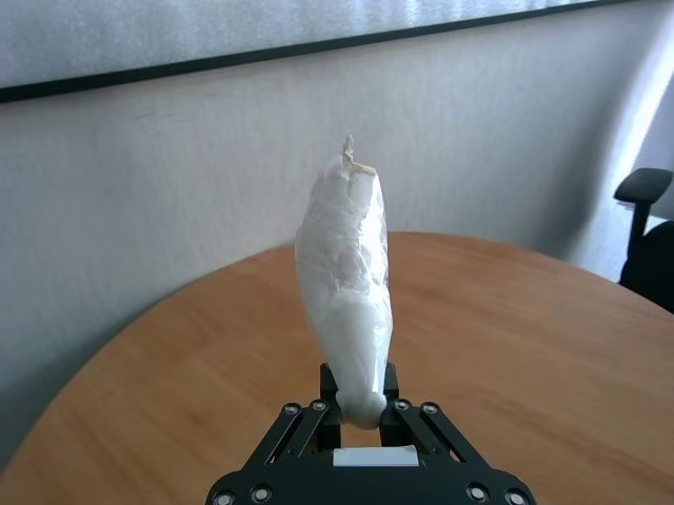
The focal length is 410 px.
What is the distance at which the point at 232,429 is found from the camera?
331 millimetres

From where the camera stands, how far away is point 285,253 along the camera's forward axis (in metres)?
0.566

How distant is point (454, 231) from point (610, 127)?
1.979ft

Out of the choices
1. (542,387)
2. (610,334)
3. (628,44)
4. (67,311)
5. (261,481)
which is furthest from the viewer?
(628,44)

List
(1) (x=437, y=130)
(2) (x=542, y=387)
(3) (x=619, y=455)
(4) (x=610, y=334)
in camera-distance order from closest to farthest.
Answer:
(3) (x=619, y=455), (2) (x=542, y=387), (4) (x=610, y=334), (1) (x=437, y=130)

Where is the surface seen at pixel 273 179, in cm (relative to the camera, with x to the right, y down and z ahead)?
(-7.7, -10.2, 54.2)

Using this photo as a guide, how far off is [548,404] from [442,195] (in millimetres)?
494

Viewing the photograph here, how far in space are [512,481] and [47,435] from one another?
385 millimetres

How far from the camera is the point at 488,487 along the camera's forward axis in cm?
9.5

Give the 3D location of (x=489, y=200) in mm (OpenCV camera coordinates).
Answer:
(326, -117, 856)

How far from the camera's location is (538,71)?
782 mm

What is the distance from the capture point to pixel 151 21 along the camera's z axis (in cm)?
37.9

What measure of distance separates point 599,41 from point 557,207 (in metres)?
0.383

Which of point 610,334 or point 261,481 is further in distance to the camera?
point 610,334

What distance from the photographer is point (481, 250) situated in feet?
1.710

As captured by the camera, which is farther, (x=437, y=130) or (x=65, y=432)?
(x=437, y=130)

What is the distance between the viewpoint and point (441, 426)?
0.132 metres

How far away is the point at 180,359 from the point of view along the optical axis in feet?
1.333

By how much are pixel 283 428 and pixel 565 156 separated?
106.1cm

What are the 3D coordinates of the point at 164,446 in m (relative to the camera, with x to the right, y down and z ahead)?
(-0.132, 0.150, 0.323)

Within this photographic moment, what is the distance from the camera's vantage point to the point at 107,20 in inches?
14.20

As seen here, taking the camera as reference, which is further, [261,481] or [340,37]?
[340,37]

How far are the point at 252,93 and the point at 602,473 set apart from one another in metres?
0.481
